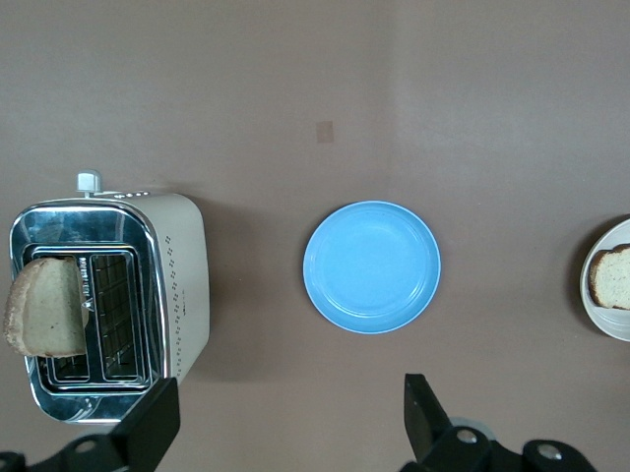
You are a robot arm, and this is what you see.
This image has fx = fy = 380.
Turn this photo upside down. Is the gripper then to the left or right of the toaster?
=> left
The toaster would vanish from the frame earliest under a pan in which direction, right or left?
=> right
